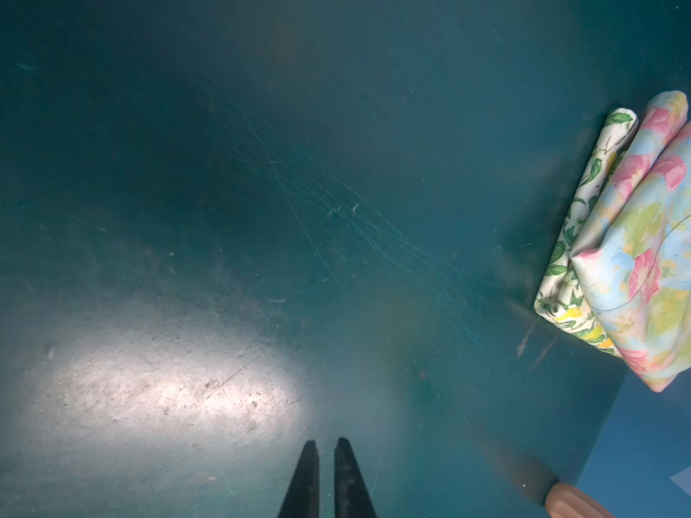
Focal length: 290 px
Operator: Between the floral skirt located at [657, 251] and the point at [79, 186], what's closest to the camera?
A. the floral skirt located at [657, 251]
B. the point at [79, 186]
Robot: B
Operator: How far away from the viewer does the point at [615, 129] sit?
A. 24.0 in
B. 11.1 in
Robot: B
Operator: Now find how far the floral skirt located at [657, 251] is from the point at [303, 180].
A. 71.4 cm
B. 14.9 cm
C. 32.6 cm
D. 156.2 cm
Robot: C
